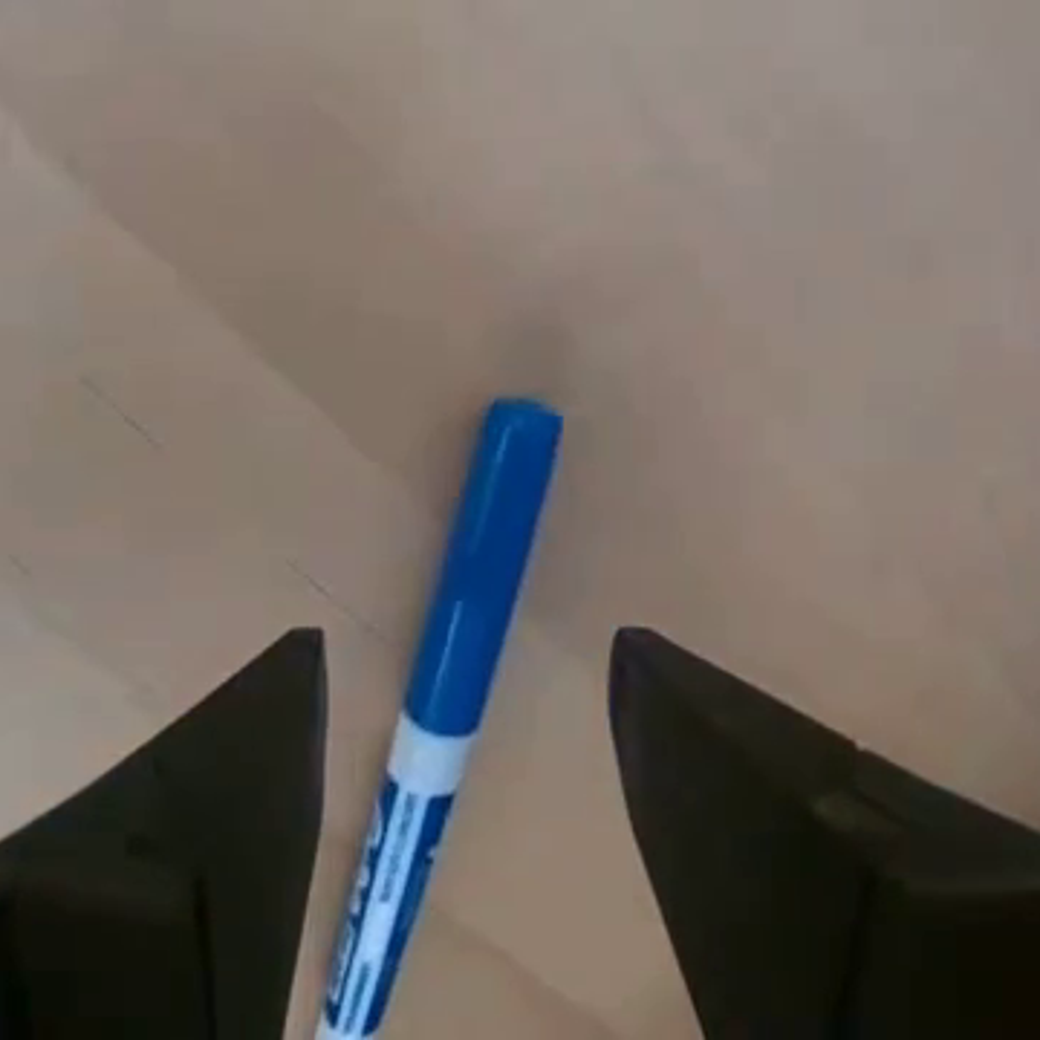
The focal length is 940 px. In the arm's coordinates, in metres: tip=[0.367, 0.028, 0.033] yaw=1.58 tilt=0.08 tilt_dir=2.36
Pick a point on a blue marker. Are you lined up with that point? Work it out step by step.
Blue marker: pixel (460, 625)
Spot straight below the gripper: (473, 631)
Error right in the image ≈ -0.002 m
Error up in the image ≈ 0.001 m
Image right, in the arm's axes = (cos(yaw), sin(yaw)) = (cos(1.58), sin(1.58)) = (-0.009, 1.000)
Image up, in the arm's axes = (-sin(yaw), cos(yaw)) = (-1.000, -0.009)
Move = error right × image right + error up × image up = -0.002 × (-0.009, 1.000) + 0.001 × (-1.000, -0.009) = (-0.001, -0.002) m
Target = tip + move = (0.367, 0.028) + (-0.001, -0.002) = (0.366, 0.026) m
Distance to move = √((-0.001)² + (-0.002)²) = 0.002 m
Lined up (within 0.02 m)? 0.002 < 0.02, so yes
